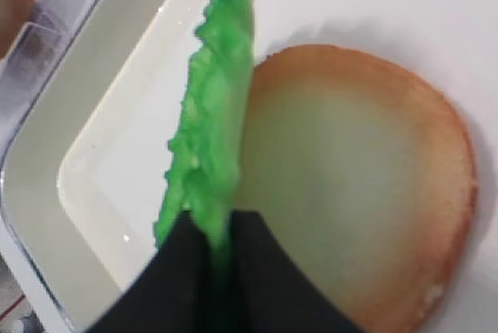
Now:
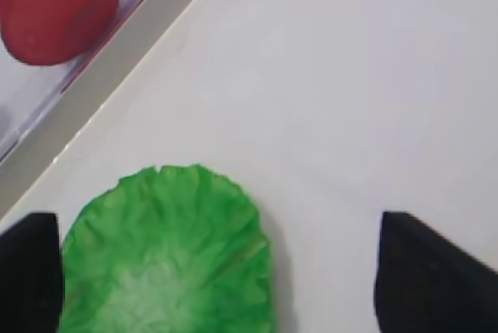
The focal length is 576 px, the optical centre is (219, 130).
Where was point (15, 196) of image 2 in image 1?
[113, 70]
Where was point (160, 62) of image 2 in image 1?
out of view
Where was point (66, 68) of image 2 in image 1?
out of view
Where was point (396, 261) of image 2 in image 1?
on the gripper
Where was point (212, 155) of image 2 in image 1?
out of view
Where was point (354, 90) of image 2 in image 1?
out of view
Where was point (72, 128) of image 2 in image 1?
out of view
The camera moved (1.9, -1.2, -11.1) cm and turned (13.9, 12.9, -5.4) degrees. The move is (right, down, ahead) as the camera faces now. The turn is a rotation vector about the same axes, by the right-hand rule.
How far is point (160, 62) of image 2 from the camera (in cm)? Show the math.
Match in image 1: out of view, so can't triangulate
Estimated depth ≈ 35.7 cm
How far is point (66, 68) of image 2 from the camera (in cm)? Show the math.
Match in image 1: out of view, so can't triangulate
Estimated depth ≈ 37.3 cm
